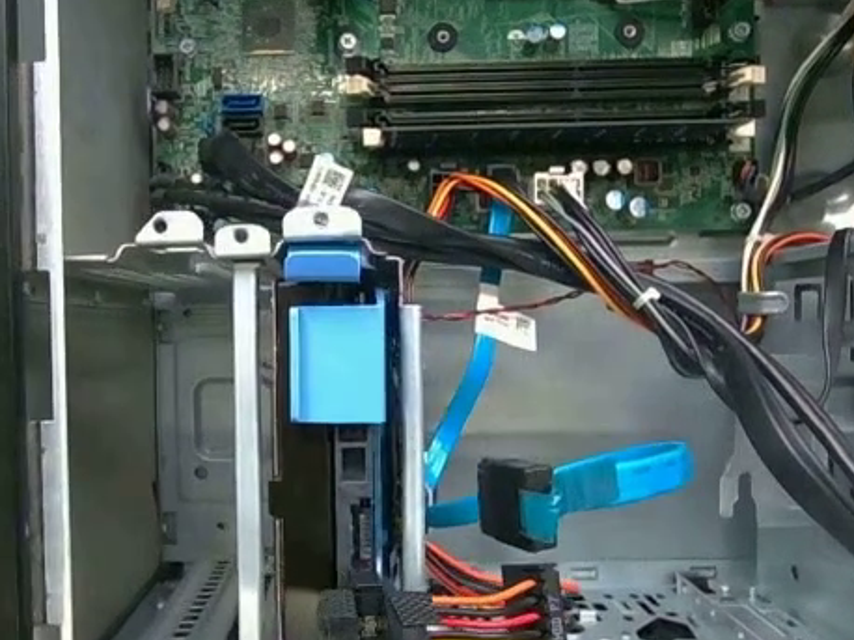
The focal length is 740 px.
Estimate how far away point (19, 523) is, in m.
0.153
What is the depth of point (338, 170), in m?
0.227
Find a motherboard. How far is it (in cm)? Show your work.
Position in the image: (413, 32)
Edge pixels: (153, 58), (754, 58)
Size in pixels = 754 - 153 = 601 px
Physical size ≈ 23.8 cm
Depth = focal length × physical size / size in pixels = 740 × 23.8 / 601 = 29.3 cm
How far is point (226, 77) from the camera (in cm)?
30.4
